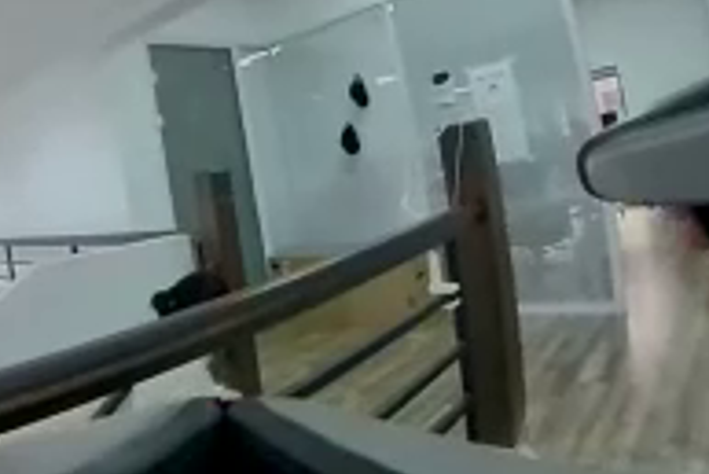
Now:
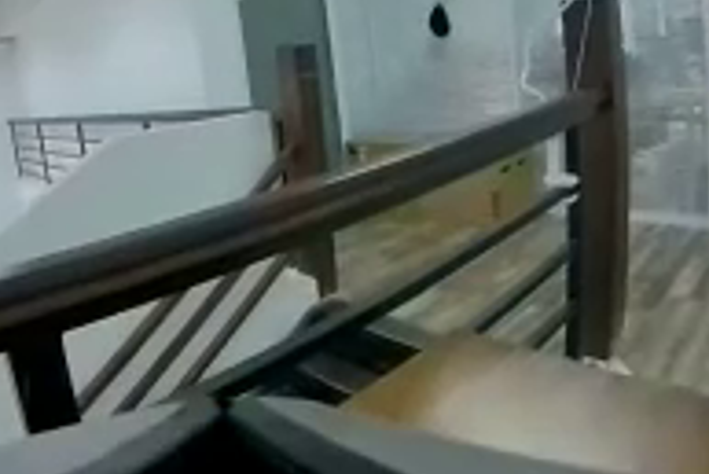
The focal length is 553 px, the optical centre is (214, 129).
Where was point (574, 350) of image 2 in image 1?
[476, 438]
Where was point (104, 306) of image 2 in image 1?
[46, 408]
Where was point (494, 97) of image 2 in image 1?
[402, 206]
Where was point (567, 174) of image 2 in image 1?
[449, 283]
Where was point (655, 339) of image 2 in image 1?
[565, 423]
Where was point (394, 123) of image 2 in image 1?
[311, 236]
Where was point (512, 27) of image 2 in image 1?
[416, 142]
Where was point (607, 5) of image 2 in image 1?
[478, 129]
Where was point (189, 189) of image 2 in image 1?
[113, 311]
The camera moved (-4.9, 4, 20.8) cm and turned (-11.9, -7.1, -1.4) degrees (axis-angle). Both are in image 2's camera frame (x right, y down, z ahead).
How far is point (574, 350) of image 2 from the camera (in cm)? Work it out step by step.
In image 1: (476, 438)
Lens distortion: too large to triangulate
Estimated depth: about 144.6 cm
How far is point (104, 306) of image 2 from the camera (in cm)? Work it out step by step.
In image 1: (46, 408)
Lens distortion: too large to triangulate
Estimated depth: about 56.4 cm
